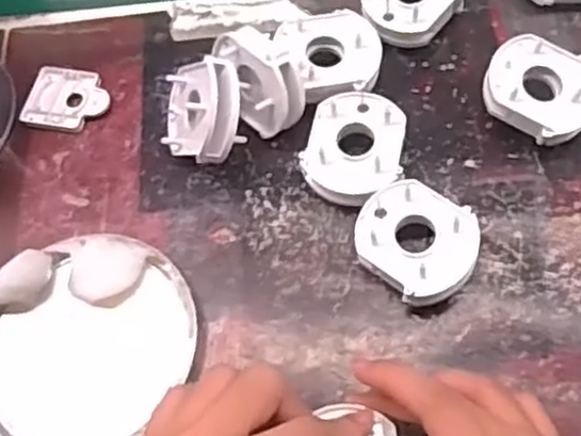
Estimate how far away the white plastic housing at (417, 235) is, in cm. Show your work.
Edges: (415, 180), (415, 308)
Actual size ≈ 7.6 cm
Apparent size = 308 - 180 = 128 px
Focal length ≈ 750 px
Distance = focal length * actual size / apparent size = 750 * 7.6 / 128 = 44.5 cm
